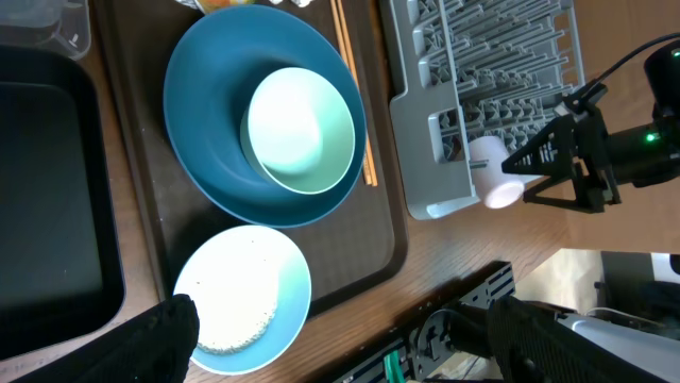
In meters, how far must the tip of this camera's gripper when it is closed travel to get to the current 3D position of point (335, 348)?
0.330

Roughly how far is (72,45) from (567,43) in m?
0.834

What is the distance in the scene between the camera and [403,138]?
0.465 metres

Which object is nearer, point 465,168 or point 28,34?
point 28,34

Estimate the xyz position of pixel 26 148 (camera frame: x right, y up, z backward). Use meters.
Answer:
(-0.220, 0.030, -0.237)

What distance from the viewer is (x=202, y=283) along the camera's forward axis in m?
0.291

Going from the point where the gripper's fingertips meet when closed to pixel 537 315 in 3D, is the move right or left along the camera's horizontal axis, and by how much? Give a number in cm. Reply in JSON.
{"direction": "right", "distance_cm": 4.5}

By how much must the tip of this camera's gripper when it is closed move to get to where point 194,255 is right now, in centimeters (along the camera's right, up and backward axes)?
(-11.0, -1.4, -16.2)

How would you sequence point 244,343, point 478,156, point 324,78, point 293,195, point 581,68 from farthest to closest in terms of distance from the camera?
point 581,68
point 478,156
point 324,78
point 293,195
point 244,343

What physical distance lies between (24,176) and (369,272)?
33.6 centimetres

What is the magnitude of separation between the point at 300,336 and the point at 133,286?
0.170 metres

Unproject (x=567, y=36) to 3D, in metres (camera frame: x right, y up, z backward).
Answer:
(0.467, 0.322, -0.709)

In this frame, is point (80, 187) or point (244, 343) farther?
point (244, 343)

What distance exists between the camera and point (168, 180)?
0.292 meters

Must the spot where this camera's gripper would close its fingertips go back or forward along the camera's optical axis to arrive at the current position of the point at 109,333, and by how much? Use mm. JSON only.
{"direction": "back", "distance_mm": 25}

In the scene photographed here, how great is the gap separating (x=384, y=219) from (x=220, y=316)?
232mm

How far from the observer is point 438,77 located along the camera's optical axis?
421 mm

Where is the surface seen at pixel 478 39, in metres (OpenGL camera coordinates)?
(0.238, 0.266, -0.602)

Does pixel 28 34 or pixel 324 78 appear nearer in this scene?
pixel 28 34

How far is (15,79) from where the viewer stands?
23.3 centimetres

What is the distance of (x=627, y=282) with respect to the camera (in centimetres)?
294.2

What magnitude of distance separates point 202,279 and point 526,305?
0.880 feet

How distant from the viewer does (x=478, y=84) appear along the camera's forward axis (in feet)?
1.934

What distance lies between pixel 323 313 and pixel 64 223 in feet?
0.815

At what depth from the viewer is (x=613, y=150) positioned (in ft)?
1.153

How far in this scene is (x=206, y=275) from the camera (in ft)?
0.956

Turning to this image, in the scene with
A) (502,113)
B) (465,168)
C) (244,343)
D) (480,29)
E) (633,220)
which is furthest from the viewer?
(633,220)
